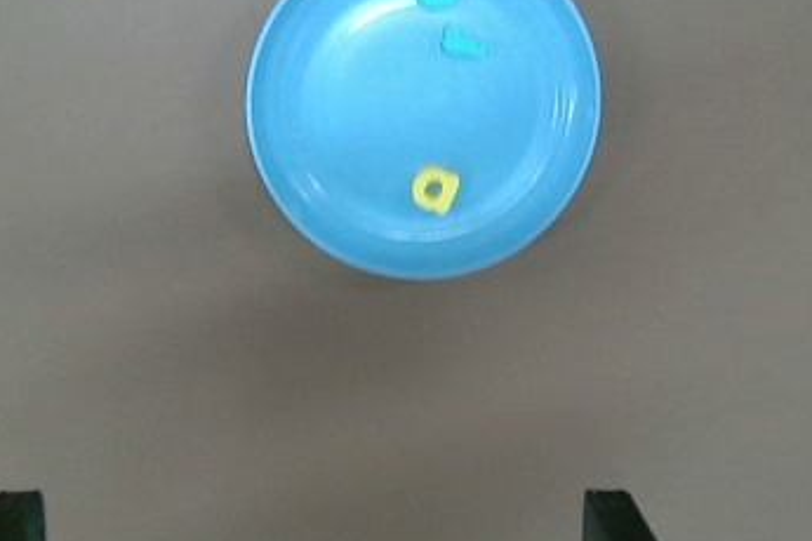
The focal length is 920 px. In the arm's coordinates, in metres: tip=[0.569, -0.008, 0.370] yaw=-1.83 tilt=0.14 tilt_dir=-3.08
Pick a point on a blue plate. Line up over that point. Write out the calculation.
Blue plate: at (422, 83)
Where the gripper would land: (327, 133)
Offset right in the image ≈ 0.056 m
Offset up in the image ≈ 0.027 m
Image right, in the arm's axes = (cos(yaw), sin(yaw)) = (cos(-1.83), sin(-1.83)) = (-0.256, -0.967)
Image up, in the arm's axes = (-sin(yaw), cos(yaw)) = (0.967, -0.256)
Move = offset right × image right + offset up × image up = 0.056 × (-0.256, -0.967) + 0.027 × (0.967, -0.256) = (0.012, -0.061) m
Target = tip + move = (0.569, -0.008) + (0.012, -0.061) = (0.581, -0.069) m
Distance to move = √(0.012² + (-0.061)²) = 0.062 m
Lined up before moving (within 0.02 m)? 0.062 ≥ 0.02, so no
